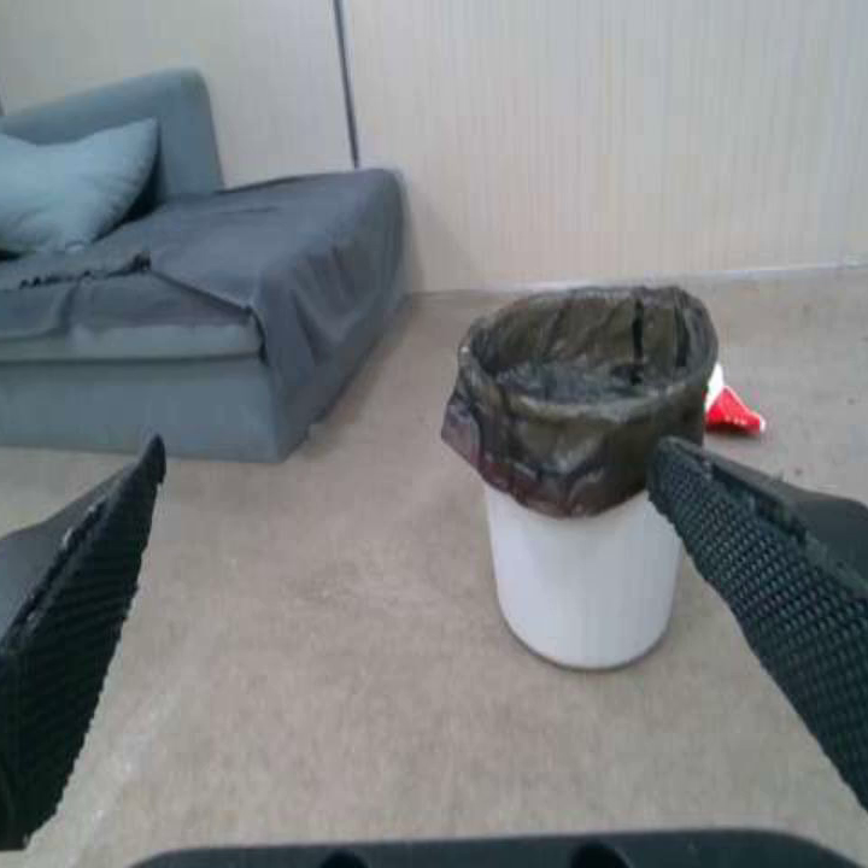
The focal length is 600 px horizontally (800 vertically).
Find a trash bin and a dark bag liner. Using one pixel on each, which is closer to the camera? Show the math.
Trash bin: pixel (590, 540), depth ≈ 56.9 cm
Dark bag liner: pixel (533, 359), depth ≈ 70.2 cm
Depths: 56.9 < 70.2
Closer: trash bin
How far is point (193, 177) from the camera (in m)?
1.72
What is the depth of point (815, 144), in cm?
127.5
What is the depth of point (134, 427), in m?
1.23
